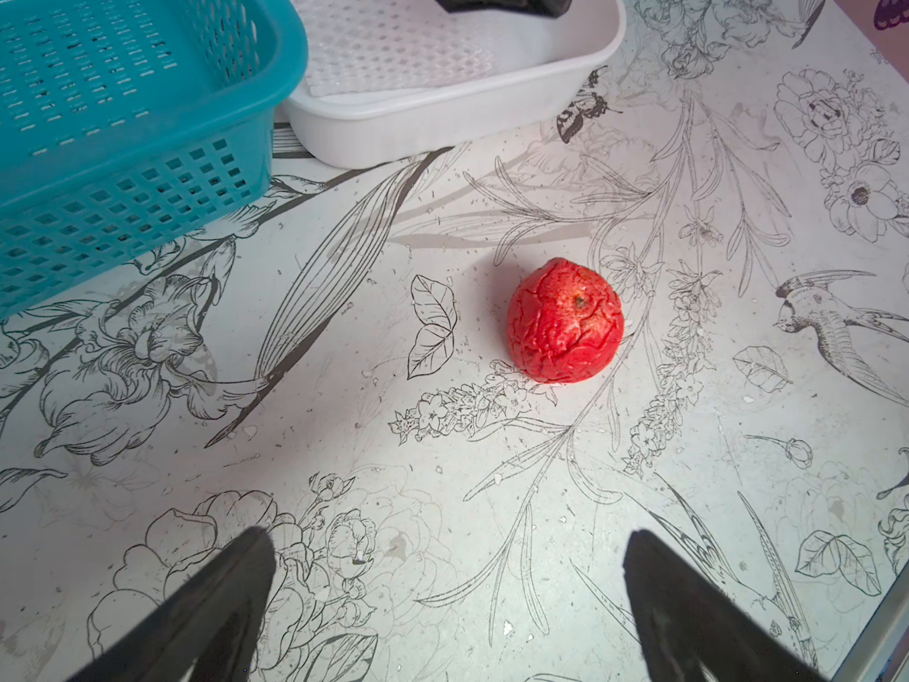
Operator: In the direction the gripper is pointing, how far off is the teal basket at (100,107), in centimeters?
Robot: Approx. 22.1 cm.
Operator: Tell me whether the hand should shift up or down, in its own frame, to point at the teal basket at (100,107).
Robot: It's up in the gripper's frame.
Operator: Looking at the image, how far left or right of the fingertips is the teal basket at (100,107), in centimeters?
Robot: Something like 22.7 cm left.
